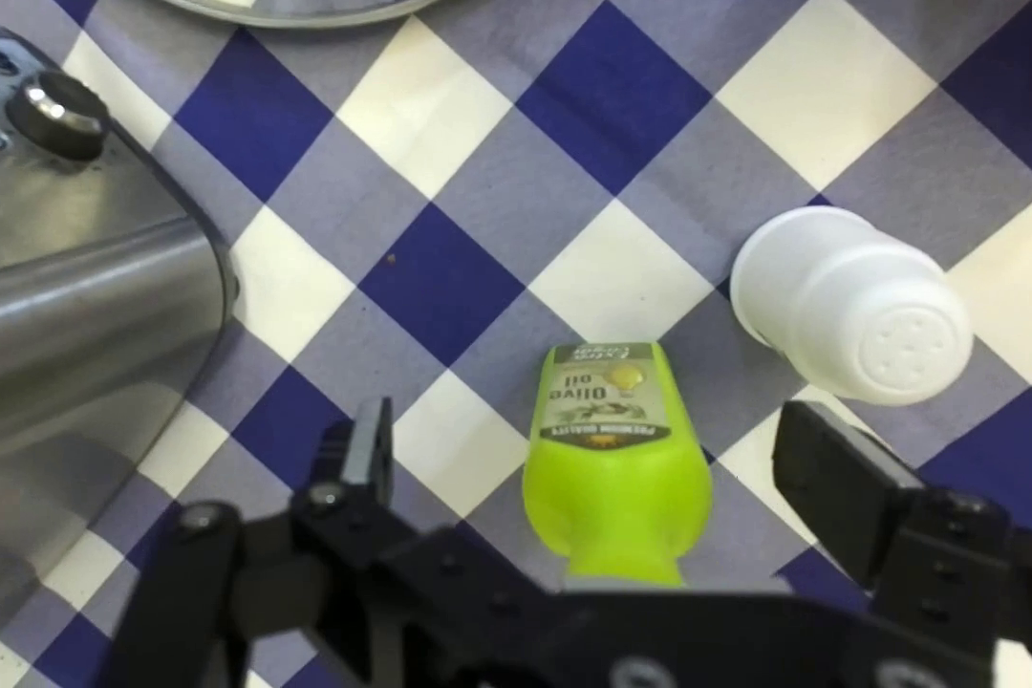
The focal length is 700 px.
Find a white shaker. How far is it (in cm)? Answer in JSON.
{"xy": [859, 305], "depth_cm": 15.3}
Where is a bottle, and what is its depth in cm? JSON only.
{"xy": [614, 479], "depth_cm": 15.0}
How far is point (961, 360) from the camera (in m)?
0.151
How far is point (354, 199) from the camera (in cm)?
24.2
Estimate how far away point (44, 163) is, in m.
0.198
